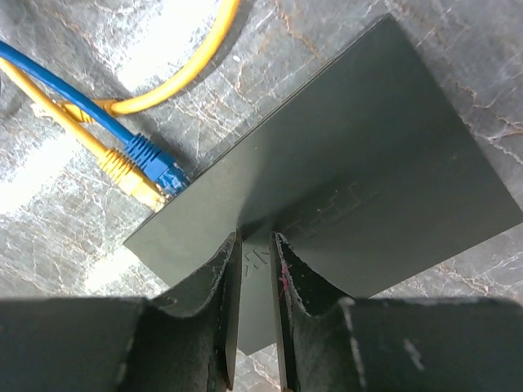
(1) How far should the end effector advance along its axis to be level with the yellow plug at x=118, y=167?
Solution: 3.2 cm
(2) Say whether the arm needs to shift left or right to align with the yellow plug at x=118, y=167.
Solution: left
